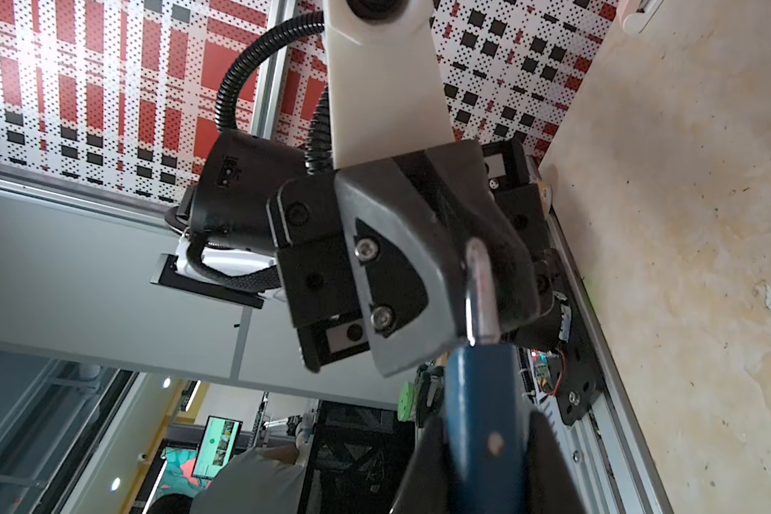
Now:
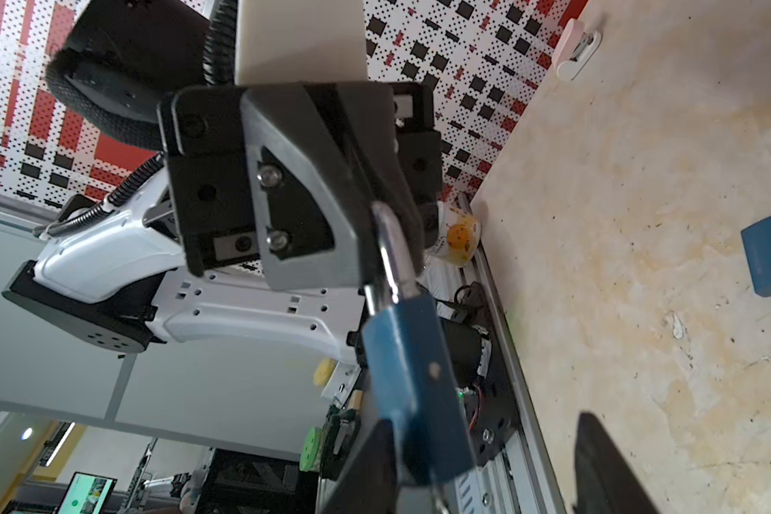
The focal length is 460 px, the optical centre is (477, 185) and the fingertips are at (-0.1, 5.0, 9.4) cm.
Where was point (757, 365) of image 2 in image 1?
out of view
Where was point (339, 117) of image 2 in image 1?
[430, 177]
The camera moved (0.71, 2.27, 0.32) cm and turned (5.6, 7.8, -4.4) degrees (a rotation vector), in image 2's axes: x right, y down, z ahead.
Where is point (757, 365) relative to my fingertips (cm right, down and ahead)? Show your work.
In image 1: out of view, so can't triangulate
Depth: about 26.7 cm
Right of the camera: about 16.2 cm
Down from the camera: about 9.8 cm
Offset = (right, down, depth) - fingertips = (16.2, 9.8, 26.7) - (-0.1, 5.0, 9.4) = (16.3, 4.8, 17.3) cm
Between the fingers? no
